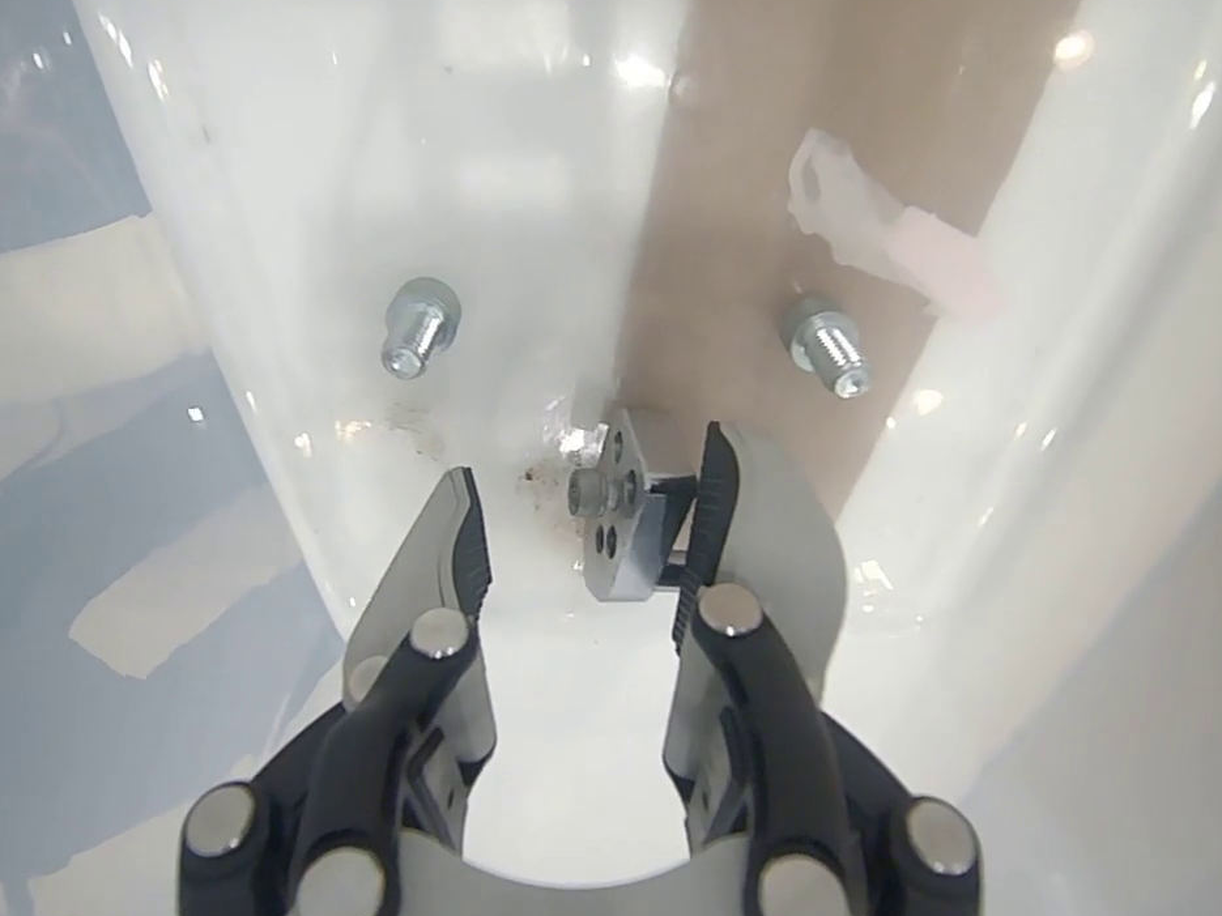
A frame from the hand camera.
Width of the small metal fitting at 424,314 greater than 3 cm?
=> nope
